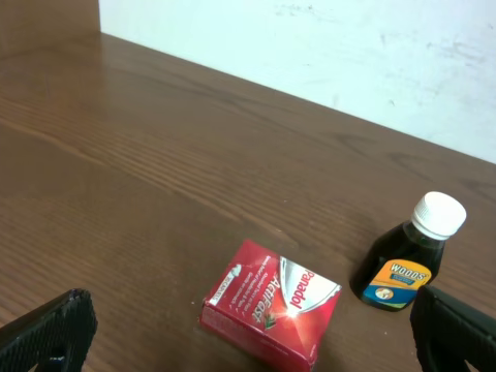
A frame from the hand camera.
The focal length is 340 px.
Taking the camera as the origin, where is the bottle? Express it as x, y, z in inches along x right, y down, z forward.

(4.7, 2.5, 10.2)

